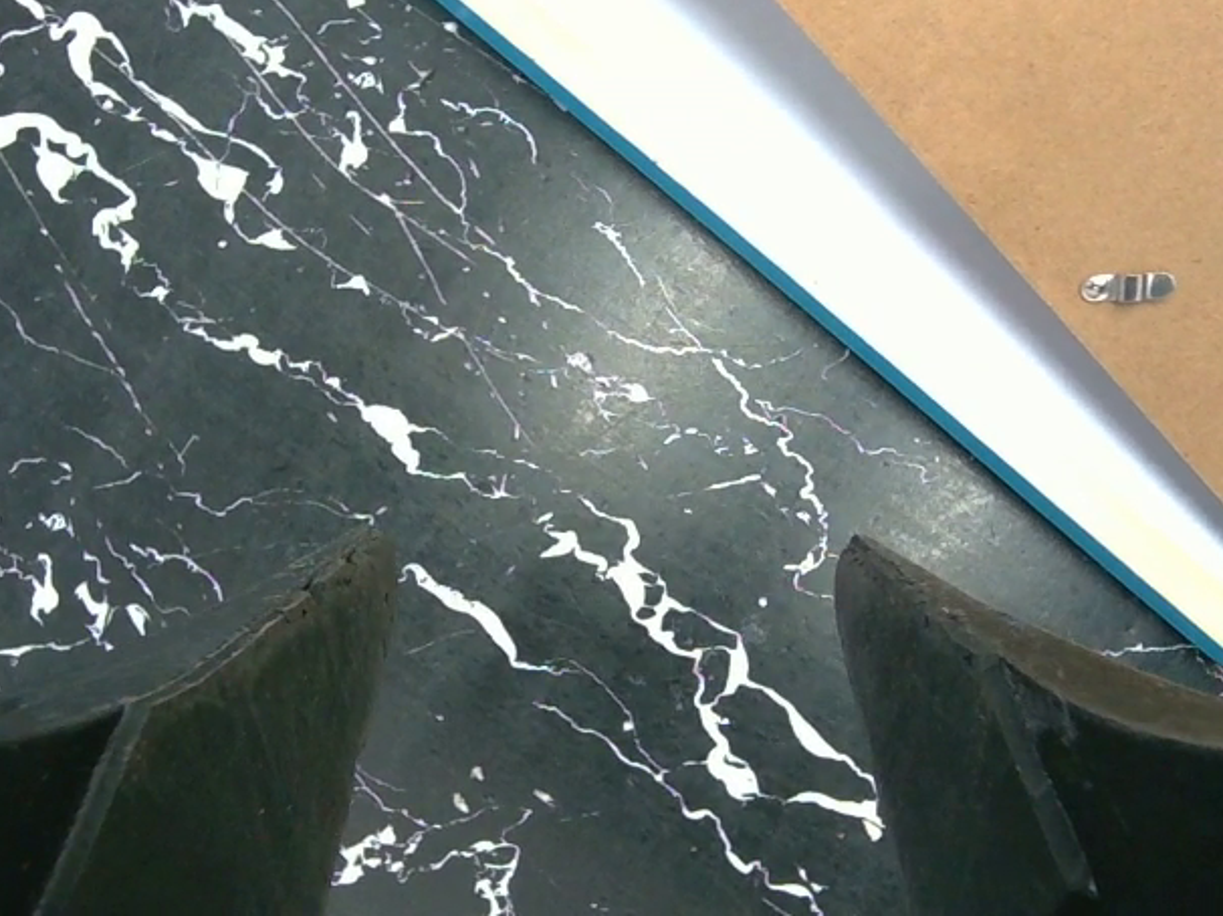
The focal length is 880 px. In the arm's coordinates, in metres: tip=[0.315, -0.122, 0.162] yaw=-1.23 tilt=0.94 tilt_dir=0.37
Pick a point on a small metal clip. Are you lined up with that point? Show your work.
Small metal clip: at (1108, 289)
Spot straight below the gripper: (633, 519)
Offset right in the image ≈ 0.137 m
Offset up in the image ≈ 0.067 m
Image right, in the arm's axes = (cos(yaw), sin(yaw)) = (cos(-1.23), sin(-1.23)) = (0.334, -0.942)
Image up, in the arm's axes = (-sin(yaw), cos(yaw)) = (0.942, 0.334)
Move = offset right × image right + offset up × image up = 0.137 × (0.334, -0.942) + 0.067 × (0.942, 0.334) = (0.109, -0.107) m
Goal = tip + move = (0.315, -0.122) + (0.109, -0.107) = (0.424, -0.229) m
Distance to move = √(0.109² + (-0.107)²) = 0.153 m
Lined up (within 0.02 m)? 0.153 ≥ 0.02, so no
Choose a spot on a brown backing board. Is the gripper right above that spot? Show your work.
Brown backing board: at (1203, 113)
Spot straight below the gripper: (633, 519)
Offset right in the image ≈ 0.152 m
Offset up in the image ≈ 0.108 m
Image right, in the arm's axes = (cos(yaw), sin(yaw)) = (cos(-1.23), sin(-1.23)) = (0.334, -0.942)
Image up, in the arm's axes = (-sin(yaw), cos(yaw)) = (0.942, 0.334)
Move = offset right × image right + offset up × image up = 0.152 × (0.334, -0.942) + 0.108 × (0.942, 0.334) = (0.153, -0.107) m
Goal = tip + move = (0.315, -0.122) + (0.153, -0.107) = (0.468, -0.229) m
Distance to move = √(0.153² + (-0.107)²) = 0.187 m
Lined up (within 0.02 m)? 0.187 ≥ 0.02, so no
